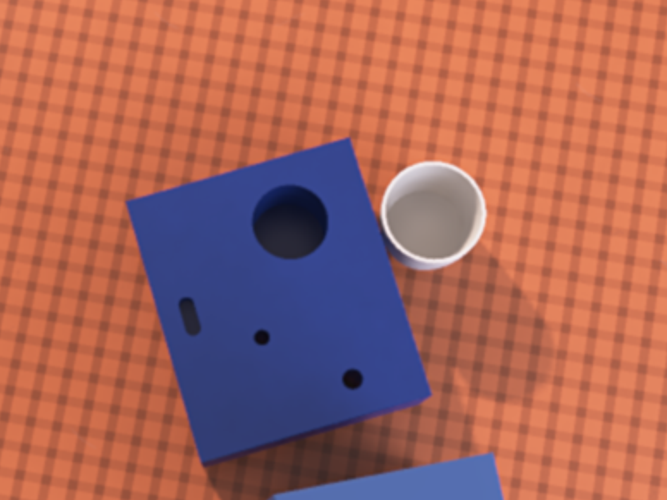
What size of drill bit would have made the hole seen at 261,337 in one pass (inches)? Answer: 0.4 in.
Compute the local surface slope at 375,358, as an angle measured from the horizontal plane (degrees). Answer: 0 deg.
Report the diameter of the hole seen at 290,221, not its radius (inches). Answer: 1.7 in.
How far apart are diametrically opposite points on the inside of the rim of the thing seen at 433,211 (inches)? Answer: 2.2 in.
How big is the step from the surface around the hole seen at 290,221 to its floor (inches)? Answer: 1.9 in.
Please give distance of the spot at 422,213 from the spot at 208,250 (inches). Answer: 5.5 in.
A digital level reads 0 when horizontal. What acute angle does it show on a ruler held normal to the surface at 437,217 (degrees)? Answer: 90 deg.
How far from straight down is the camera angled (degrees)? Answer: 12 deg.
